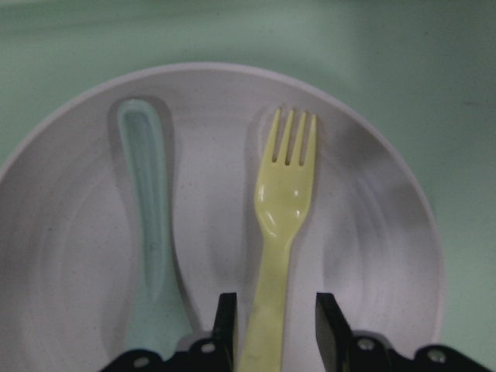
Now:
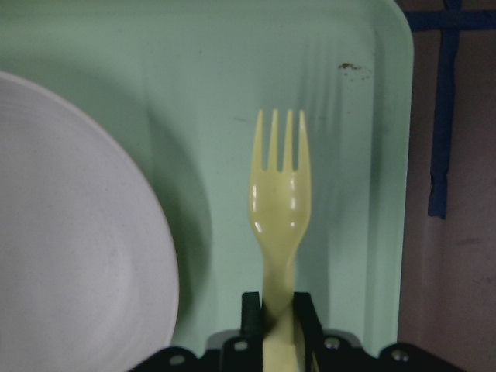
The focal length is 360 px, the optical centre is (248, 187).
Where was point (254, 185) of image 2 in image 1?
moved
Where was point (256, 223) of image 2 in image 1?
moved
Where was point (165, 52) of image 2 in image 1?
[401, 34]
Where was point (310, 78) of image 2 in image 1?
out of view
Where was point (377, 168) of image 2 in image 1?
out of view
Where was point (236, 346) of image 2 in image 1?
on the gripper
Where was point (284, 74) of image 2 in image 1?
out of view
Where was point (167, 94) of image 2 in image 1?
[401, 79]
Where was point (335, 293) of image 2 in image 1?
out of view
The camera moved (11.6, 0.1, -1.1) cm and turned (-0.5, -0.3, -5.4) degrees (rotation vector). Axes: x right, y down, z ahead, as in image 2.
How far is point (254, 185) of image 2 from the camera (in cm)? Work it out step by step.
In image 1: it moved, so can't triangulate
Estimated depth ≈ 15.6 cm
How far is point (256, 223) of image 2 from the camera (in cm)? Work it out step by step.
In image 1: it moved, so can't triangulate
Estimated depth ≈ 15.6 cm
